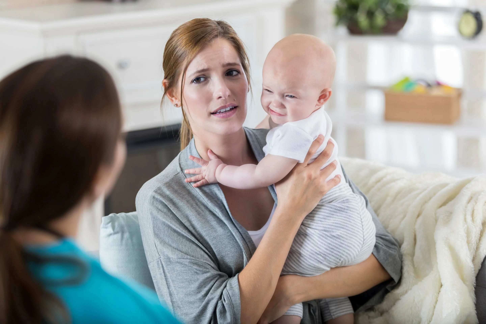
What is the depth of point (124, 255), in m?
1.889
